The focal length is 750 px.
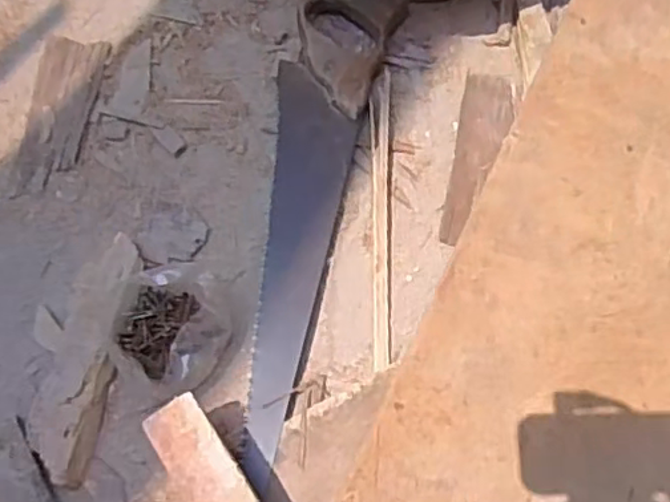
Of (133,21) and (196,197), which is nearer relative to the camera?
(196,197)

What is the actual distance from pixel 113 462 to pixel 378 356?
20.6 centimetres

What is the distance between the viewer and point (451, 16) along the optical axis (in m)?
0.678

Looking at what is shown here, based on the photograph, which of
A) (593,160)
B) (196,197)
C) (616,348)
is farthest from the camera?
(196,197)

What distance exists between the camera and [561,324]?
0.499 m

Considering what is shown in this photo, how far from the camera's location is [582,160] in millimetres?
545

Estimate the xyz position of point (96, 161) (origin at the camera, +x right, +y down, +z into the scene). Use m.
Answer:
(-0.198, -0.074, 0.622)

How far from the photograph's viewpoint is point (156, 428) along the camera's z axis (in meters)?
0.469

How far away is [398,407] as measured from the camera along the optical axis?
474 mm

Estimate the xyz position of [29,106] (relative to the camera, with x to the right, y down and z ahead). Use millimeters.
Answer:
(-261, -124, 640)

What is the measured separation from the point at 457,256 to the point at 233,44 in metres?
0.294

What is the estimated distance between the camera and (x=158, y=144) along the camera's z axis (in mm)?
627

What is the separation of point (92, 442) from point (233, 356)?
0.117 meters

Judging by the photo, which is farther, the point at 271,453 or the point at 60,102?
the point at 60,102

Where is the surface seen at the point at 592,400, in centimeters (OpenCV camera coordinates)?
(16.4, 9.6, 48.4)

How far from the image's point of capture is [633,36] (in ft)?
1.944

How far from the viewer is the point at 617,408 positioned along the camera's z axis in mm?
483

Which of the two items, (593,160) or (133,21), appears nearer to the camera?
(593,160)

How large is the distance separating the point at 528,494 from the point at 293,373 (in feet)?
0.592

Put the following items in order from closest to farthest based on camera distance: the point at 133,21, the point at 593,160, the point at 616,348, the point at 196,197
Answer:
the point at 616,348 < the point at 593,160 < the point at 196,197 < the point at 133,21

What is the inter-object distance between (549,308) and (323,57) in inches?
11.14

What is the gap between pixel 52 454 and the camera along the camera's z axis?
0.527 meters

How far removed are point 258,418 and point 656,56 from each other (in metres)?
0.409
